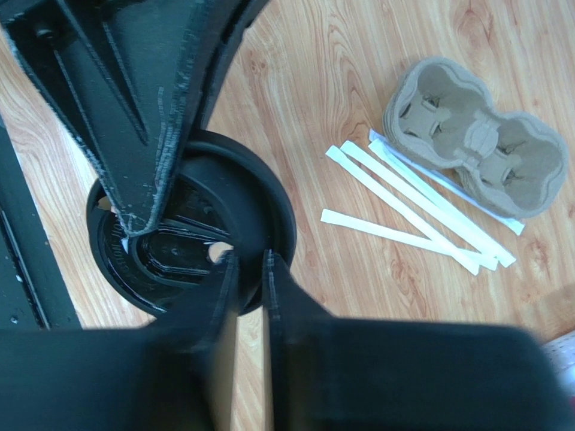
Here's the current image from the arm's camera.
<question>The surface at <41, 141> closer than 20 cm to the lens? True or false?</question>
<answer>False.</answer>
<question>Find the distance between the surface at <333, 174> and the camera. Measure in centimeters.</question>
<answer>45.8 cm.</answer>
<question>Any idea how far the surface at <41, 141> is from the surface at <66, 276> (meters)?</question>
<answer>0.145 m.</answer>
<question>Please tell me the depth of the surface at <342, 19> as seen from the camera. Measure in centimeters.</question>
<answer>45.4 cm.</answer>
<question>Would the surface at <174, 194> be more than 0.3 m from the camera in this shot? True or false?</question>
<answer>False.</answer>
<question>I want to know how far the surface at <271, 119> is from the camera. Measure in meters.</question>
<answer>0.438 m.</answer>
